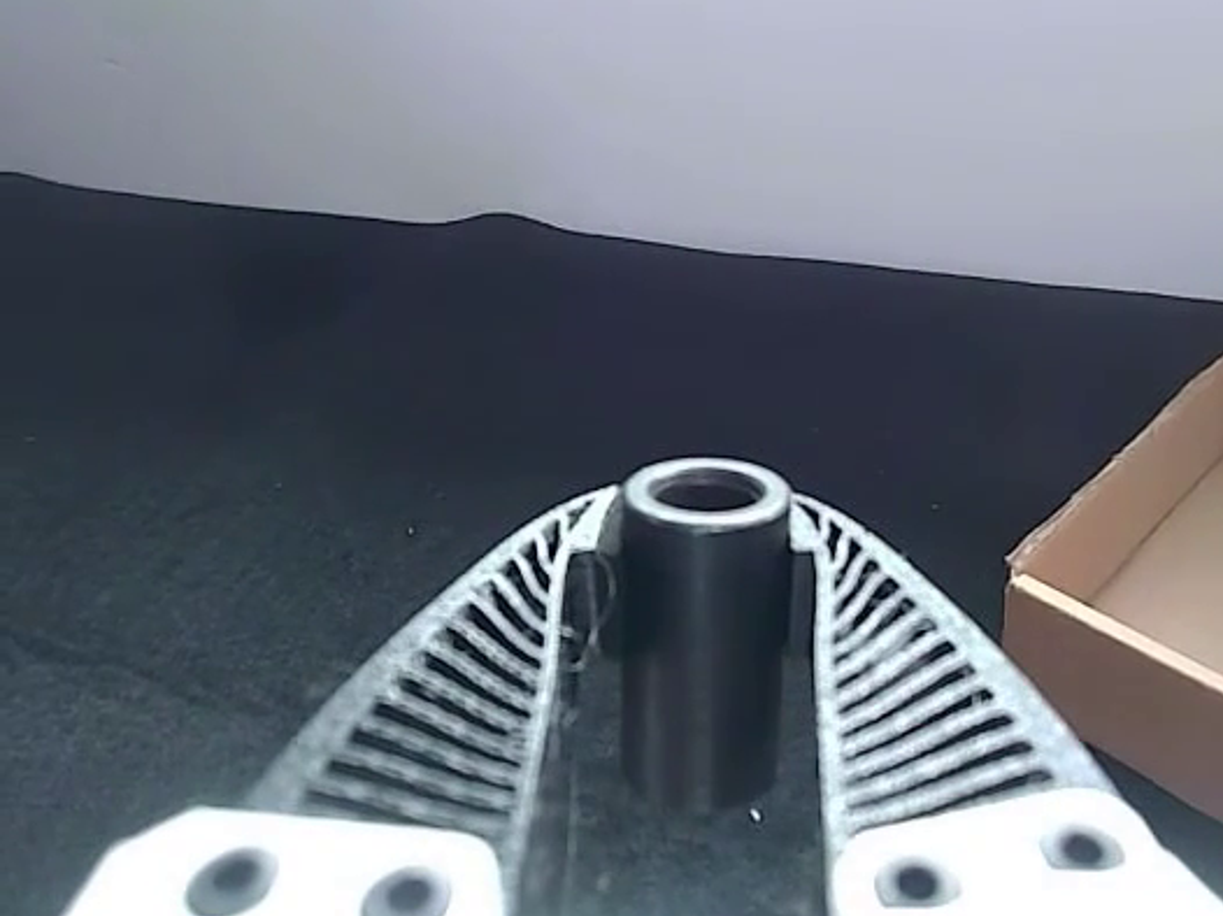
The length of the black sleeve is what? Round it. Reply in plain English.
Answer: Probably 4 centimetres.
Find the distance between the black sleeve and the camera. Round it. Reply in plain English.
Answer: Estimated at 12 centimetres.
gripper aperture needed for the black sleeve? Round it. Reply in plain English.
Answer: 2 centimetres, roughly.
